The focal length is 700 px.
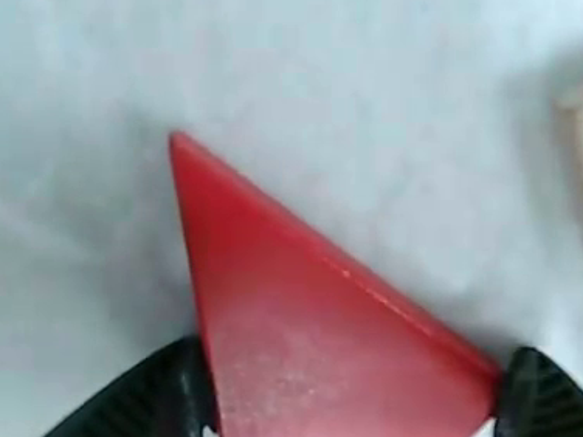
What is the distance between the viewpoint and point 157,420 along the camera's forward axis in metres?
0.11

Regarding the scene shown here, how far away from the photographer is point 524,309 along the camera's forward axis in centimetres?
14.3

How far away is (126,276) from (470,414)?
0.07m

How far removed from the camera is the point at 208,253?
0.12m

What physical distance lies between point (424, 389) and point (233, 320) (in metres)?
0.04

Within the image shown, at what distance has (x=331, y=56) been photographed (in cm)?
12.6

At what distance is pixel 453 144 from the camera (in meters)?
0.13

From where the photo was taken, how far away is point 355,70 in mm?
127

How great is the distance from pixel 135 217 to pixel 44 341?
0.04 m

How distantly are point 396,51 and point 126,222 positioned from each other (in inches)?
2.38

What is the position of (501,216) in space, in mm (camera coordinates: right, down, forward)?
(40, 0, 136)

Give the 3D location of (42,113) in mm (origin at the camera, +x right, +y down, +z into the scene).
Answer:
(-46, -19, 129)

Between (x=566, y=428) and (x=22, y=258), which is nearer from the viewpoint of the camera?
(x=566, y=428)

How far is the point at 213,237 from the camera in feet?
0.40

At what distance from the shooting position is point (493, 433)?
12.6 cm

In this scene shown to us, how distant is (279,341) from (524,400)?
4.3cm

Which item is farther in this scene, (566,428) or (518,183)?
(518,183)

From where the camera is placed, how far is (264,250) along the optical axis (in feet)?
0.40

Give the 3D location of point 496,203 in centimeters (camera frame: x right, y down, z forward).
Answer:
(3.9, -0.3, 13.5)

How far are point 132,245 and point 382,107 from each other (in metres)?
0.06
